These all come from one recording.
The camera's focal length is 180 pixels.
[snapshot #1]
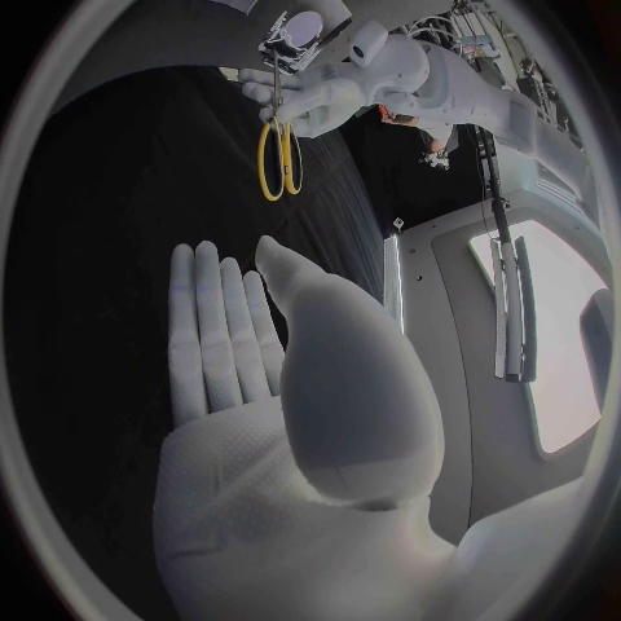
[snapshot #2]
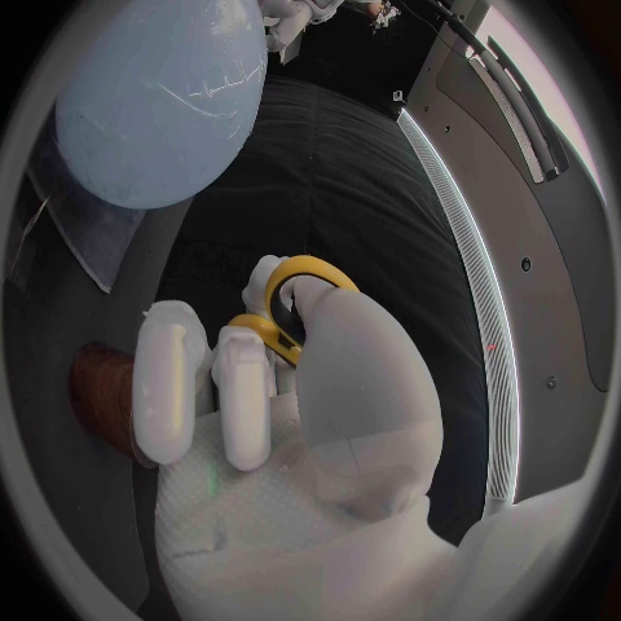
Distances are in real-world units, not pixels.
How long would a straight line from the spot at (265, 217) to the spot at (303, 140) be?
About 2.2 feet.

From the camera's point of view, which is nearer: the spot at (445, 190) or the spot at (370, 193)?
The spot at (370, 193).

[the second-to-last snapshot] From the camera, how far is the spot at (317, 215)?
About 3.2 feet.

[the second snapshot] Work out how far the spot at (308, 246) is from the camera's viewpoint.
About 2.3 feet.

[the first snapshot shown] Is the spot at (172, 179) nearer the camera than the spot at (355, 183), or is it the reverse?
The spot at (172, 179).

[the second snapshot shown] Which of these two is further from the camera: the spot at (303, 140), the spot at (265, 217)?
The spot at (303, 140).

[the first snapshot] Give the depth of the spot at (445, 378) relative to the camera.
About 3.5 feet.

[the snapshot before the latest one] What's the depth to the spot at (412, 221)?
About 7.7 feet.

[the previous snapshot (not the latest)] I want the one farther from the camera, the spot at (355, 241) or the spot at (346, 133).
The spot at (346, 133).

